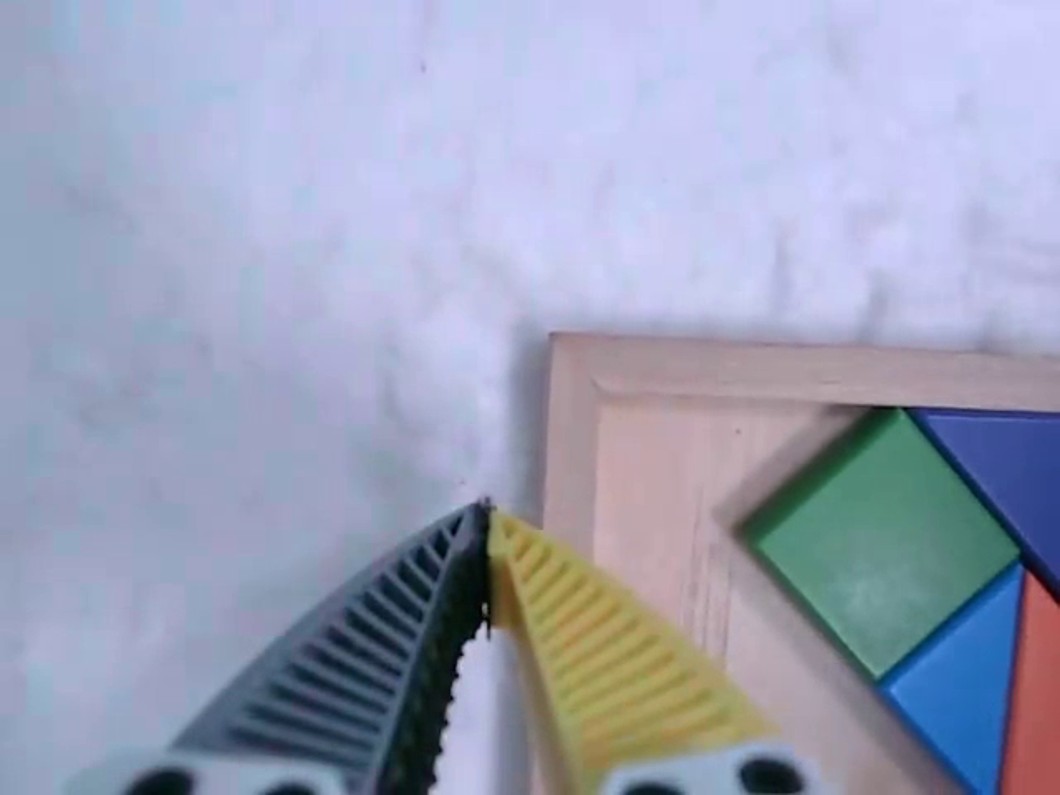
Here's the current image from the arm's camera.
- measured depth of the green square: 0.119 m
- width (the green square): 0.031 m
